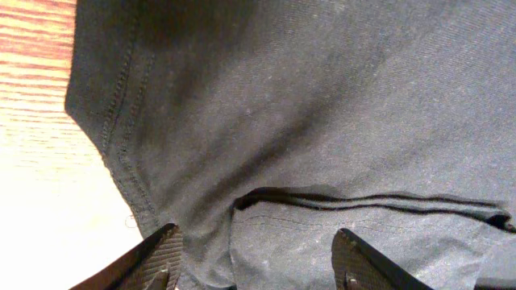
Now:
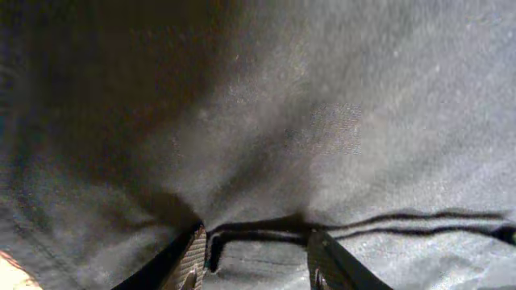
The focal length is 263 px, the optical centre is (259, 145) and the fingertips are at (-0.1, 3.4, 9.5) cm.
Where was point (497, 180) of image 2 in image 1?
[485, 172]
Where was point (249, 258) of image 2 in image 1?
[276, 217]
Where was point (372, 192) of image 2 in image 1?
[371, 174]
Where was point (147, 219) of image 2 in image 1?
[206, 181]
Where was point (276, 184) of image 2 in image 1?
[296, 162]
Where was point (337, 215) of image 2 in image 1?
[343, 190]
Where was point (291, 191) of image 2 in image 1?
[307, 168]
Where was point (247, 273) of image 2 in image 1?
[273, 228]
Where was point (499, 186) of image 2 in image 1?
[488, 178]
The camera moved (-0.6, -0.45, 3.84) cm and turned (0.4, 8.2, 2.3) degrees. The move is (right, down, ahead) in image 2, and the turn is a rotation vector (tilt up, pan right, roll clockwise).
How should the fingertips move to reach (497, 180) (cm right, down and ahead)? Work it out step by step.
Match in image 1: (485, 172)
Lens distortion: small
Corrected for the turn = (485, 172) rotated by (-0.4, -8.2, -2.3) degrees = (427, 164)
Disparity in x = 427 − 497 = -70 px
Pixels from centre = 427 − 259 = 168 px
Depth = (focal length × move right − pixels from centre × move ahead) ÷ disparity = (263 × (-0.6) − 168 × 3.84) ÷ (-70) = (-157.8 − 645.12) ÷ (-70) = -802.92 ÷ (-70) = 11.5 cm
Right of the camera ≈ 10.6 cm
Down from the camera ≈ 1.5 cm
From the fingertips = (right, down, depth) − fingertips = (10.6, 1.5, 11.5) − (-0.1, 3.4, 9.5) = (10.7, -1.9, 2.0) cm
If I closed now, would that point be between the fingertips? no
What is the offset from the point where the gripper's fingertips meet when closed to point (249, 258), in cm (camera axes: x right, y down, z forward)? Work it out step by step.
Match in image 1: (276, 217)
Lens distortion: small
Corrected for the turn = (276, 217) rotated by (-0.4, -8.2, -2.3) degrees = (241, 219)
Disparity in y = 219 − 258 = -39 px
Pixels from centre = 219 − 145 = 74 px
Depth = (focal length × move down − pixels from centre × move ahead) ÷ disparity = (263 × (-0.45) − 74 × 3.84) ÷ (-39) = (-118.35 − 284.16) ÷ (-39) = -402.51 ÷ (-39) = 10.3 cm
Right of the camera = (x − centre x) × depth ÷ focal length = (249 − 259) × 10.3 ÷ 263 = -0.4 cm
Down from the camera = (y − centre y) × depth ÷ focal length = (258 − 145) × 10.3 ÷ 263 = 4.4 cm
From the fingertips = (right, down, depth) − fingertips = (-0.4, 4.4, 10.3) − (-0.1, 3.4, 9.5) = (-0.3, 1.0, 0.8) cm
If I closed now, would that point be between the fingertips? maybe
